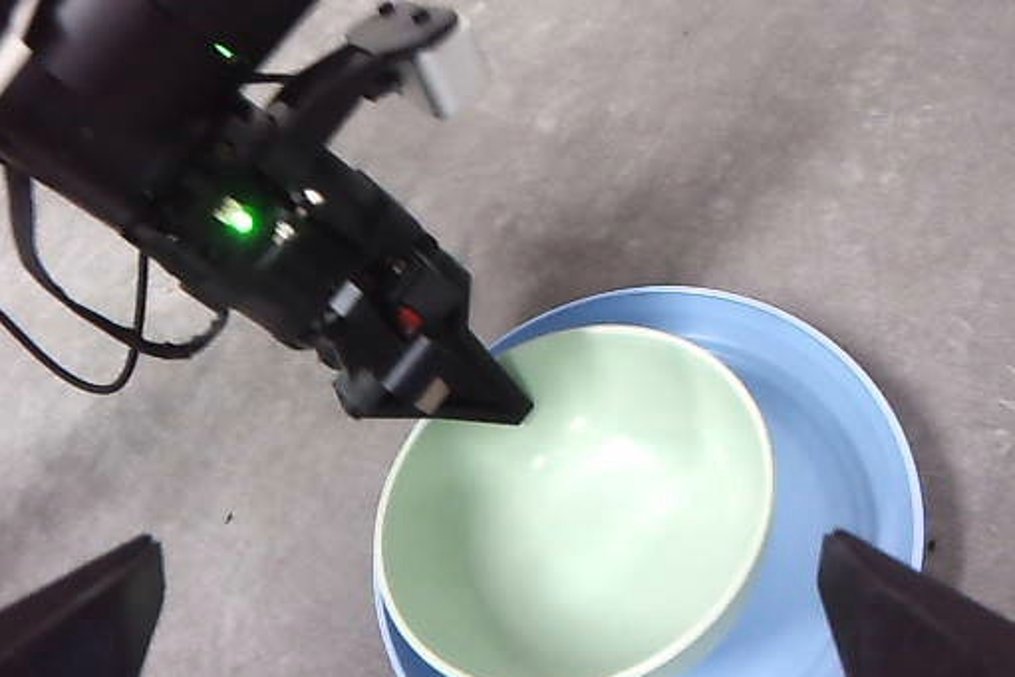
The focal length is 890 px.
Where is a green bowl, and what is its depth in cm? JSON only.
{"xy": [565, 556], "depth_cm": 33.3}
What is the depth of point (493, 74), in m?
0.537
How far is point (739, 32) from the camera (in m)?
0.474
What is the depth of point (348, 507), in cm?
40.0
